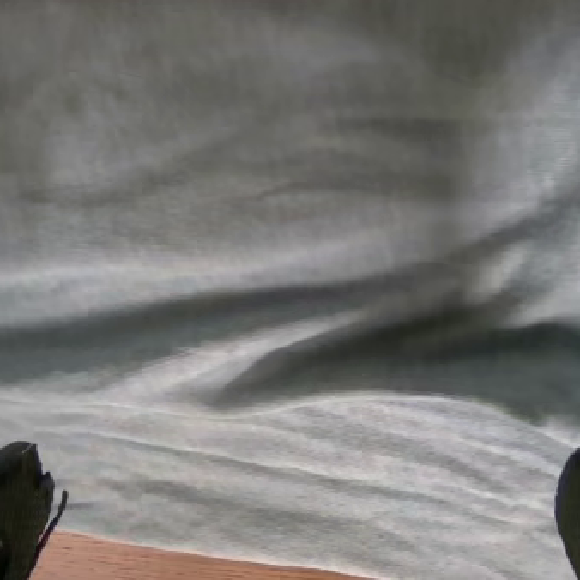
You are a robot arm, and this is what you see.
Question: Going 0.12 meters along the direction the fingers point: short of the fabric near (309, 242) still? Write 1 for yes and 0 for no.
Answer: 0

